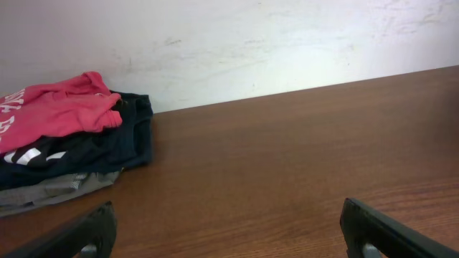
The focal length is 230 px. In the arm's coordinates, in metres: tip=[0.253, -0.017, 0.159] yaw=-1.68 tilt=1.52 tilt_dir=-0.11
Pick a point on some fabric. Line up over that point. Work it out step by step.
Fabric: pixel (115, 149)
Spot straight below the gripper: below the picture
Gap right in the picture ~ -0.198 m
Gap up in the picture ~ 0.246 m
Picture right, in the arm's axes = (cos(yaw), sin(yaw)) = (cos(-1.68), sin(-1.68)) = (-0.109, -0.994)
Picture up, in the arm's axes = (-sin(yaw), cos(yaw)) = (0.994, -0.109)
Move = gap right * picture right + gap up * picture up = -0.198 * (-0.109, -0.994) + 0.246 * (0.994, -0.109) = (0.266, 0.170) m
Target = tip + move = (0.253, -0.017) + (0.266, 0.170) = (0.519, 0.153) m
Length of the move = sqrt(0.266**2 + 0.170**2) = 0.316 m
Already lined up (within 0.02 m)? 0.316 >= 0.02, so no
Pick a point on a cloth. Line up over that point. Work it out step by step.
Cloth: pixel (58, 189)
Spot straight below the gripper: below the picture
Gap right in the picture ~ -0.276 m
Gap up in the picture ~ 0.193 m
Picture right, in the arm's axes = (cos(yaw), sin(yaw)) = (cos(-1.68), sin(-1.68)) = (-0.109, -0.994)
Picture up, in the arm's axes = (-sin(yaw), cos(yaw)) = (0.994, -0.109)
Move = gap right * picture right + gap up * picture up = -0.276 * (-0.109, -0.994) + 0.193 * (0.994, -0.109) = (0.222, 0.253) m
Target = tip + move = (0.253, -0.017) + (0.222, 0.253) = (0.475, 0.236) m
Length of the move = sqrt(0.222**2 + 0.253**2) = 0.337 m
Already lined up (within 0.02 m)? 0.337 >= 0.02, so no
